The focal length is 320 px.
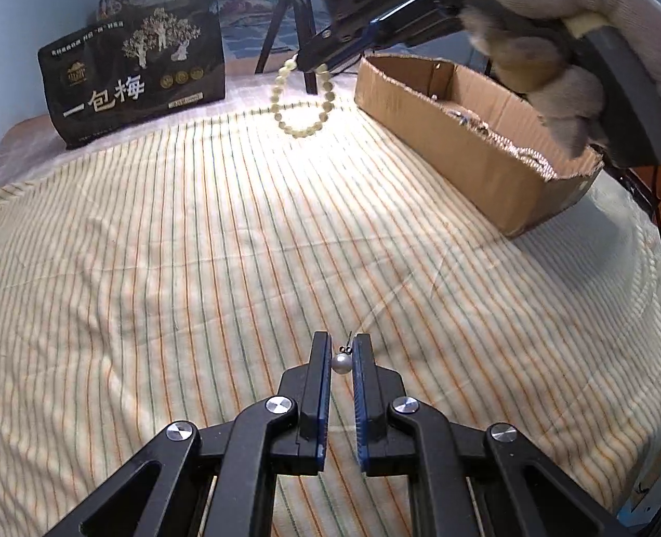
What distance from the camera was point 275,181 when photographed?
266 mm

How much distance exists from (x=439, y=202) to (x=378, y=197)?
5.7cm

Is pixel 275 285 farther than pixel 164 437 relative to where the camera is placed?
Yes

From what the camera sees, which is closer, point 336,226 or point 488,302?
point 488,302

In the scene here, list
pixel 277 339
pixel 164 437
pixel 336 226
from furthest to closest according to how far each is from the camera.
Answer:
1. pixel 336 226
2. pixel 277 339
3. pixel 164 437

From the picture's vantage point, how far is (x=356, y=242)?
0.233 metres

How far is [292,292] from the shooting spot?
20.4cm

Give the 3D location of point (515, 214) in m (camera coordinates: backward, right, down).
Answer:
(-0.215, 0.142, -0.041)

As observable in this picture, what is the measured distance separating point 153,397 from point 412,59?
0.445 m

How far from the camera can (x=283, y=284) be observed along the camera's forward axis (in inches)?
8.16

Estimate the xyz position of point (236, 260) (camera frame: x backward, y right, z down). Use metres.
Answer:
(-0.215, -0.065, -0.006)

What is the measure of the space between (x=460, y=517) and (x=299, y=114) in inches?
14.67

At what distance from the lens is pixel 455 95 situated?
38.7 cm

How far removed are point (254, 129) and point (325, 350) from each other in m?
0.281

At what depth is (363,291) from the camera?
209mm

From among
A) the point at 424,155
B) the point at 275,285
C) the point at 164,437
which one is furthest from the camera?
the point at 424,155

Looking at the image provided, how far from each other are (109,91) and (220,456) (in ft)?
1.345

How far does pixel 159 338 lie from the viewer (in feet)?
0.573

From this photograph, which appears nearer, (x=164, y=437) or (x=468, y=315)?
(x=164, y=437)

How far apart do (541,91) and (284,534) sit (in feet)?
0.784

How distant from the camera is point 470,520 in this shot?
0.040 m

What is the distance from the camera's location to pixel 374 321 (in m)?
0.197

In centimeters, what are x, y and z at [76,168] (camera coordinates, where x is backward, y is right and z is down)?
(-25.4, -27.7, -10.6)
